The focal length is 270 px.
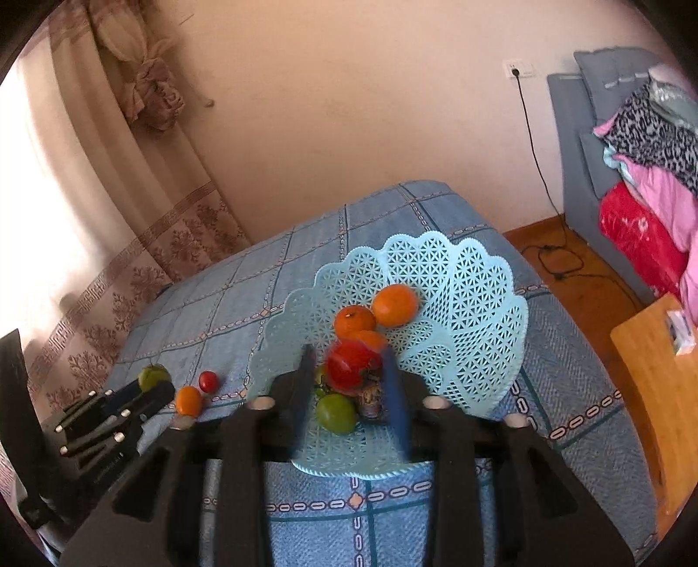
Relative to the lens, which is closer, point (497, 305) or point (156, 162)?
point (497, 305)

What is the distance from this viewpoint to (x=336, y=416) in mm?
168

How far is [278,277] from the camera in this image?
42.4cm

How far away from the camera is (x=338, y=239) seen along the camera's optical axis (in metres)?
0.43

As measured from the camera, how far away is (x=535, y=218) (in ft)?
3.87

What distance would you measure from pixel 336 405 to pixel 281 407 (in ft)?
0.33

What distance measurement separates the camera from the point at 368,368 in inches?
4.84

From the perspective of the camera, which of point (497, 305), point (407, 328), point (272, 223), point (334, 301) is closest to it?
point (497, 305)

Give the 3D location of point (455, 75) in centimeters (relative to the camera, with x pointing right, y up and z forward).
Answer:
(46.2, 89.0, 80.0)

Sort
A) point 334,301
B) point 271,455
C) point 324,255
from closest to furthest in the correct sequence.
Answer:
point 271,455 < point 334,301 < point 324,255

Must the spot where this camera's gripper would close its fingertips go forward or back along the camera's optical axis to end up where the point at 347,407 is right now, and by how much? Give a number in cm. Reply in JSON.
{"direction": "forward", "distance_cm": 4.2}

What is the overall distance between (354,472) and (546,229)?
1.62m

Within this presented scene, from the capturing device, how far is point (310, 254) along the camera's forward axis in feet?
1.43

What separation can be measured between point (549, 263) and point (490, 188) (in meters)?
0.48

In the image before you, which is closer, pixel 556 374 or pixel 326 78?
pixel 556 374

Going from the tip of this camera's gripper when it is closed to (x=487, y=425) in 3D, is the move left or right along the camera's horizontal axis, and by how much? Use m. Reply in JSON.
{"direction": "right", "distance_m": 0.044}

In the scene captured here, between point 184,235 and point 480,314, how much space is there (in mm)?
964

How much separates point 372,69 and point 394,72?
90mm

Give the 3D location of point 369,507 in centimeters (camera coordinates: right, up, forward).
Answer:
(1.5, -14.4, 13.0)

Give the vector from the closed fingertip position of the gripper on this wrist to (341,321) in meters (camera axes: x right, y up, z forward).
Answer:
(-0.005, 0.005, 0.107)

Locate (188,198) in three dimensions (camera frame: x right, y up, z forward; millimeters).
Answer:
(-715, 400, 1020)

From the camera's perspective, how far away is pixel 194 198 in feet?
3.44

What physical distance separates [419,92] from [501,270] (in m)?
1.08

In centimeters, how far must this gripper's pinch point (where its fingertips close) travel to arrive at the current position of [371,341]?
6.9

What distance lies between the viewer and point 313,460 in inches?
5.15

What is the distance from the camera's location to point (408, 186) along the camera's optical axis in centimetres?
49.6

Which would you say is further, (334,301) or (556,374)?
(334,301)
